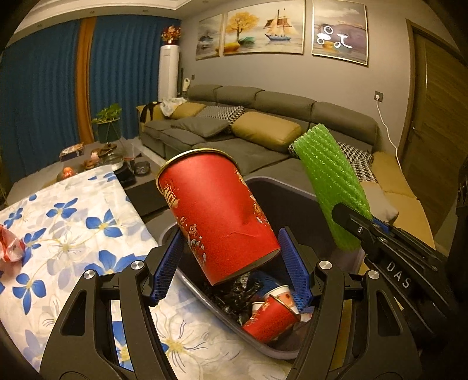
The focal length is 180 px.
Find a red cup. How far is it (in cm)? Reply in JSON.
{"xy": [230, 235], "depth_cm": 9.0}
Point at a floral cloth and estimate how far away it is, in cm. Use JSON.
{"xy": [82, 223], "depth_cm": 25.5}
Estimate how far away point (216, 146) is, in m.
1.461
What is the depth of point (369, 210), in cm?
11.9
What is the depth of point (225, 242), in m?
0.088
